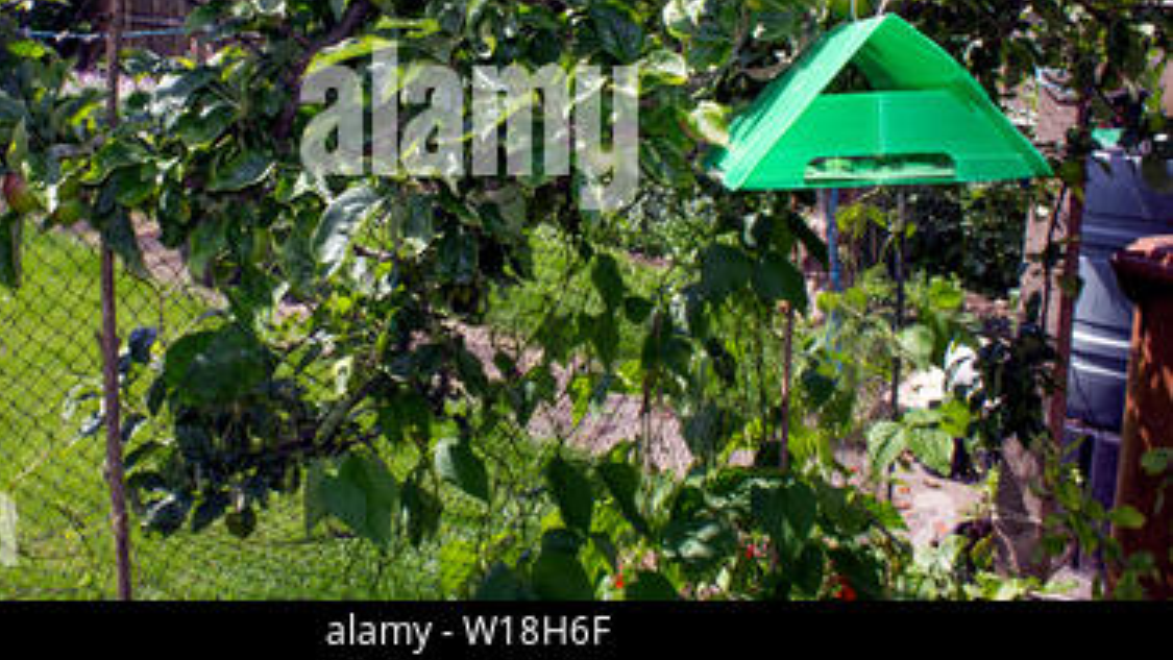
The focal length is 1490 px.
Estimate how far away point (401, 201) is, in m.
1.73
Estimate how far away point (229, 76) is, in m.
1.85
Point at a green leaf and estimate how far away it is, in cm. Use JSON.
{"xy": [214, 367], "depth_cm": 188.9}
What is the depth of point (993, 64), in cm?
273.8
